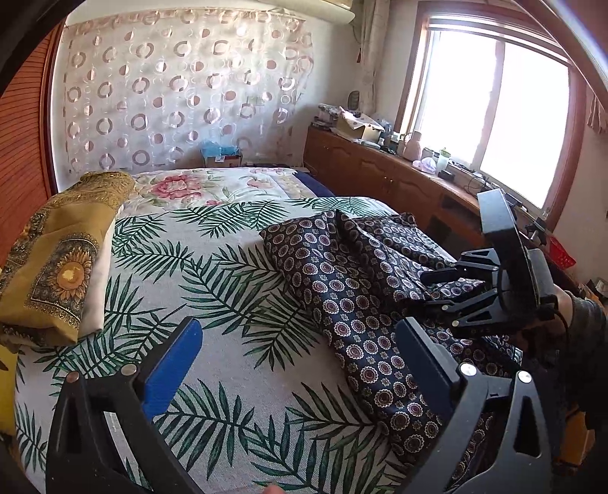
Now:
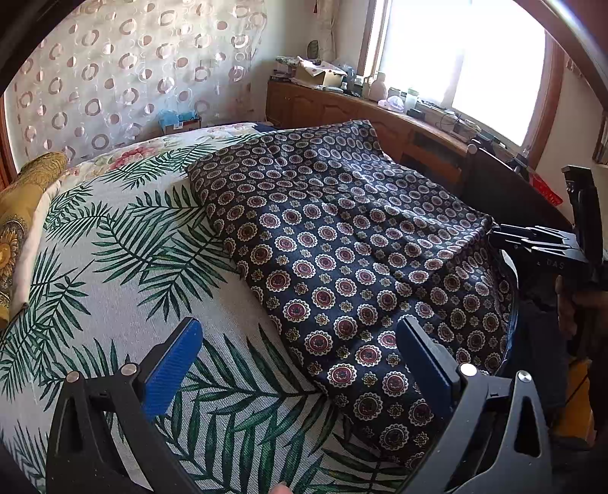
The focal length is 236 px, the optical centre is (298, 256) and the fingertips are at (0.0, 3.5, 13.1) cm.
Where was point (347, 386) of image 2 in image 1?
[402, 429]
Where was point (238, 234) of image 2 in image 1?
[324, 306]
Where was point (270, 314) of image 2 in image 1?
[350, 375]
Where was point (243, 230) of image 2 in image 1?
[328, 304]
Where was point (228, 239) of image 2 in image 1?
[315, 308]
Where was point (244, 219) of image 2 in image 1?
[328, 296]
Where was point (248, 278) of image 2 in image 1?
[332, 345]
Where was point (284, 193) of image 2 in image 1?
[355, 280]
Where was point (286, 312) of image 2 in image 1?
[362, 375]
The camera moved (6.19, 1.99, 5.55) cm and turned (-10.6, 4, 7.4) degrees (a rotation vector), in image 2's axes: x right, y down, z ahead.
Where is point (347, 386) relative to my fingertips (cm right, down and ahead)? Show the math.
In image 1: (402, 429)
Lens distortion: too large to triangulate
Depth by eye ≈ 10.8 cm
Right of the camera ≈ 2.5 cm
Down from the camera ≈ 6.8 cm
Offset = (right, down, depth) - fingertips = (2.5, 6.8, 10.8) - (0.0, 3.5, 13.1) = (2.5, 3.3, -2.3) cm
Between the fingers? no
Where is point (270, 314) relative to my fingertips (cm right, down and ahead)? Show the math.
In image 1: (350, 375)
Lens distortion: too large to triangulate
Depth by eye ≈ 14.0 cm
Right of the camera = (x - centre x) × depth / focal length = (270 - 298) × 14.0 / 236 = -1.7 cm
Down from the camera = (y - centre y) × depth / focal length = (314 - 256) × 14.0 / 236 = 3.4 cm
Offset = (right, down, depth) - fingertips = (-1.7, 3.4, 14.0) - (0.0, 3.5, 13.1) = (-1.7, -0.1, 0.9) cm
Between the fingers? maybe
